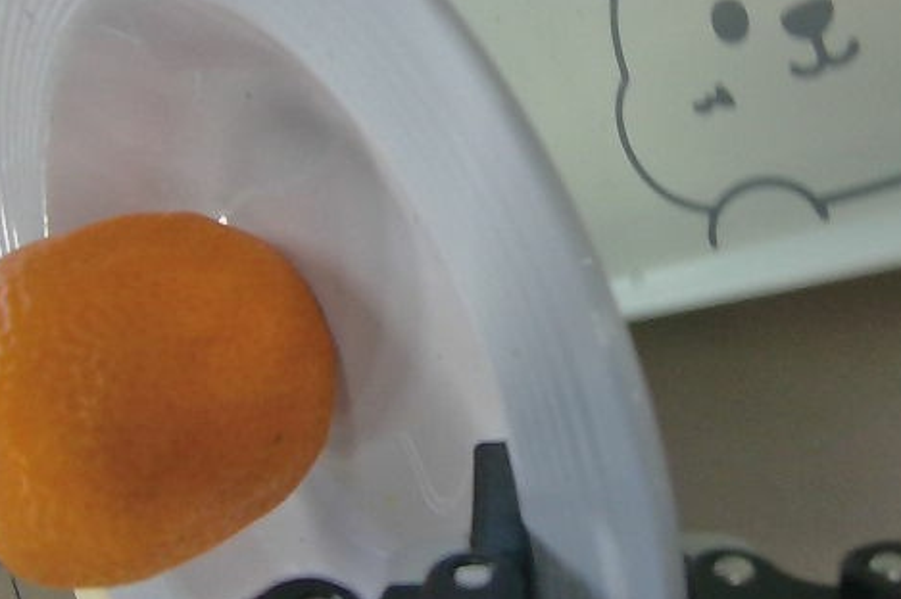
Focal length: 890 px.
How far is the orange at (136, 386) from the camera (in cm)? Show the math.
True size ≈ 6.2 cm
Opposite edges: (86, 228), (191, 555)
Size in the image = √((191 − 86)² + (555 − 228)²) = 343 px
Distance = focal length × true size / size in the image = 890 × 6.2 / 343 = 16.1 cm
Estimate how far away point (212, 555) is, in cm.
22.1
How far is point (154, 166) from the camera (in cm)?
20.2
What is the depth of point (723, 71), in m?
0.209
